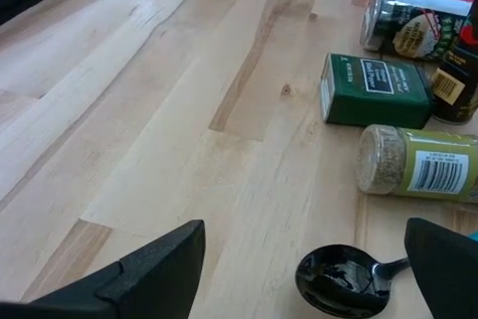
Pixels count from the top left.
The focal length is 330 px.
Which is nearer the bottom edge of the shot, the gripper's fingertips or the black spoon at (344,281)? The black spoon at (344,281).
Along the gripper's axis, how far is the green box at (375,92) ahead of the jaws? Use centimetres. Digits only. 15.6
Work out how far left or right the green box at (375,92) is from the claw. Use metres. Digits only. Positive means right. 0.064
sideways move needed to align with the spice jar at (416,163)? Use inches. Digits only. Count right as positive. 2.9
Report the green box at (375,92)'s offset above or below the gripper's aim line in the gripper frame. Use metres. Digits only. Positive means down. -0.031
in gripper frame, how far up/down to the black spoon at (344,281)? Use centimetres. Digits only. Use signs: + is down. 4.8
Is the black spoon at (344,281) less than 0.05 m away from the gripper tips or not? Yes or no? No.
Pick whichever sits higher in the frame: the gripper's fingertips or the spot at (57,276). The gripper's fingertips.
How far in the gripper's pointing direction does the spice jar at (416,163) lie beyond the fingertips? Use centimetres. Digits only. 8.8
